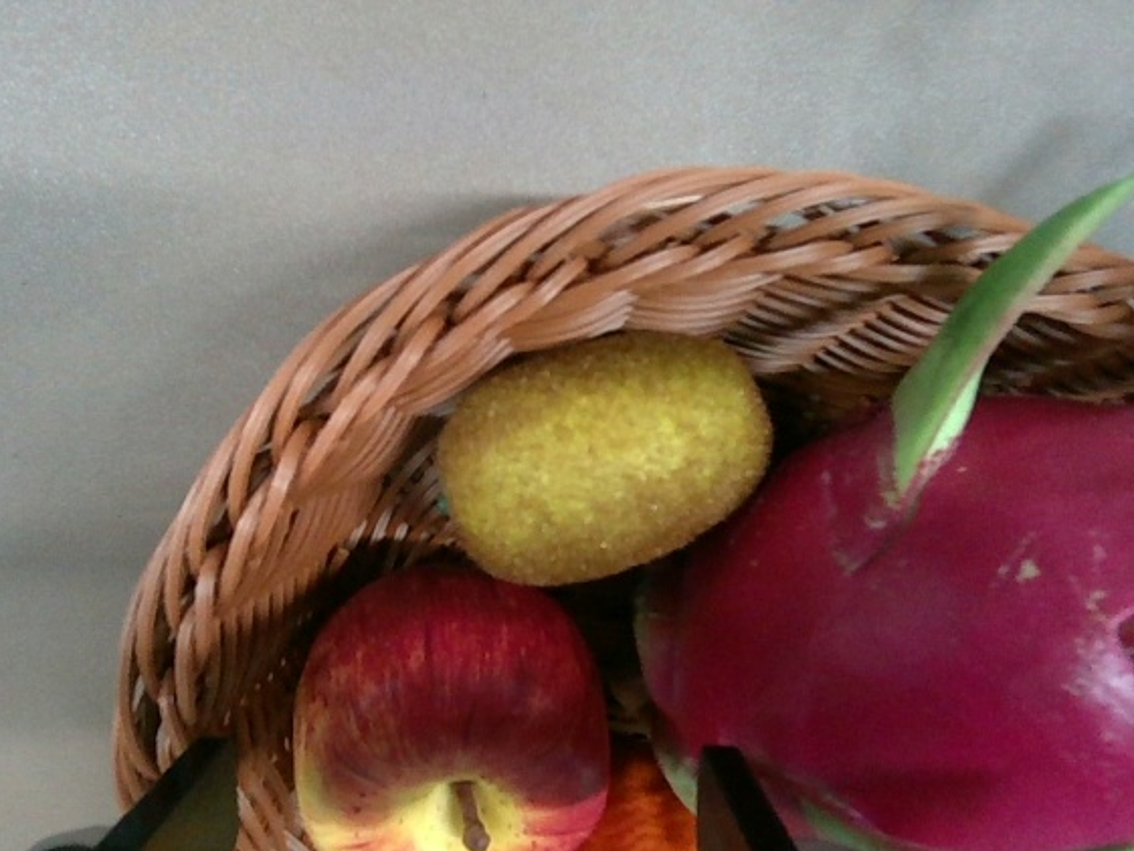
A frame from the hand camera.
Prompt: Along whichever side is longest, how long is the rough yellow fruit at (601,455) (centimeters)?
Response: I'd guess 6.4 centimeters.

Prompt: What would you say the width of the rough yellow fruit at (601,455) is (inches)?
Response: Roughly 1.7 inches.

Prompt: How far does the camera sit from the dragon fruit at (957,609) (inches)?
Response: It's 4.9 inches away.

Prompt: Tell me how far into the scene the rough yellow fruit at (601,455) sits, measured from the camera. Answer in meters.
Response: Approximately 0.139 meters.

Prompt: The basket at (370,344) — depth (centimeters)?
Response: Looks like 12.7 centimeters.

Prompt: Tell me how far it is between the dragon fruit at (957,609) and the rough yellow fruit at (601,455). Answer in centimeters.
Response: I get 6.3 centimeters.

